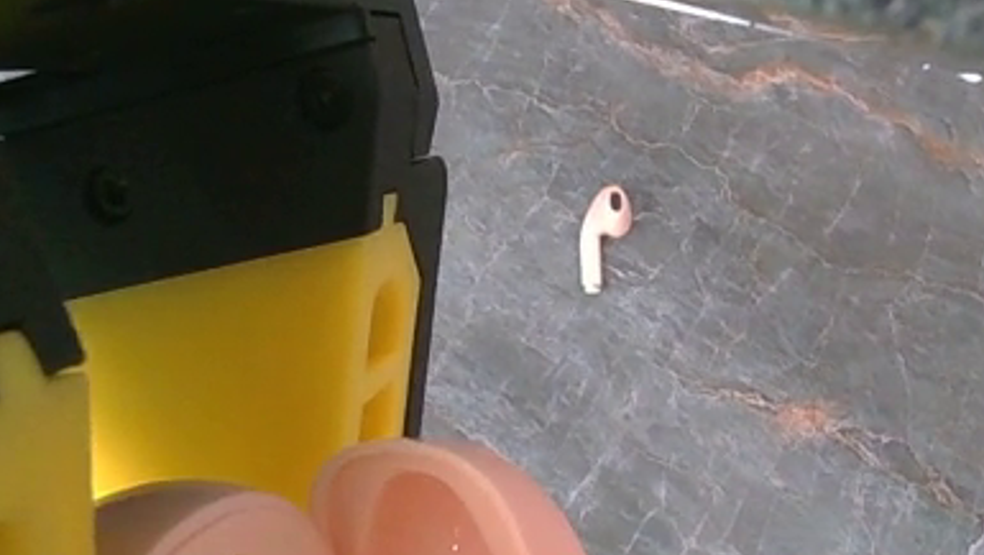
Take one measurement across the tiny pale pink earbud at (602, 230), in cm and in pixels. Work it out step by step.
True span ≈ 2.9 cm
Endpoints: (580, 278), (622, 191)
Span in the image = √((622 − 580)² + (278 − 191)²) = 97 px
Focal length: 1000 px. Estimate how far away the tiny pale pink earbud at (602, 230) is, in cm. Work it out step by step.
Distance = focal length × true span / span in the image = 1000 × 2.9 / 97 = 29.9 cm
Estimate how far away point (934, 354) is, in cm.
30.3
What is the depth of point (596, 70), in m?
0.33
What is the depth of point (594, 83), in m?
0.33
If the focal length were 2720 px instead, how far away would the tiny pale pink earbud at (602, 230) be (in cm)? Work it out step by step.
Distance = focal length × true span / span in the image = 2720 × 2.9 / 97 = 81.3 cm
